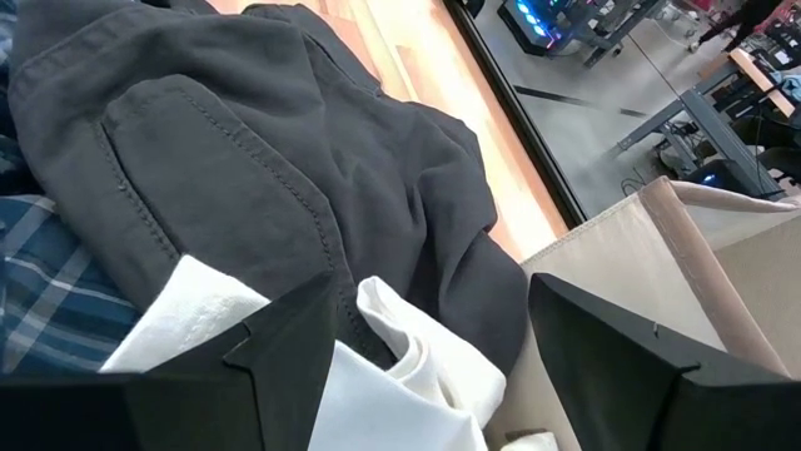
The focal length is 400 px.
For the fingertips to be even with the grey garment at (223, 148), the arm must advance 5.3 cm.
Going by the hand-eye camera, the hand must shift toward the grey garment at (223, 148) up.
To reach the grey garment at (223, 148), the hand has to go left.
